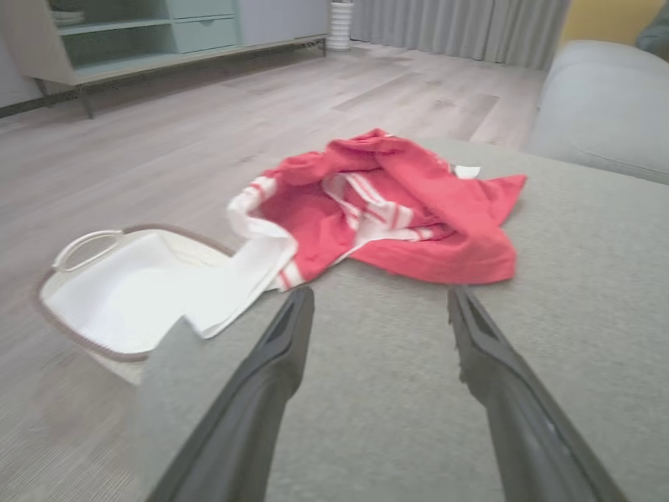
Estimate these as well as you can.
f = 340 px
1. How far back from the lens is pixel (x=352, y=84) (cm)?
217.7 cm
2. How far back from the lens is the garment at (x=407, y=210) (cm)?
24.5 cm
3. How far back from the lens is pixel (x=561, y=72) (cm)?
123.2 cm
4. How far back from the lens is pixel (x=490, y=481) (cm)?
14.3 cm
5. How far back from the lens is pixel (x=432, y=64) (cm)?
288.5 cm
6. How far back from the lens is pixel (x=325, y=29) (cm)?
280.5 cm
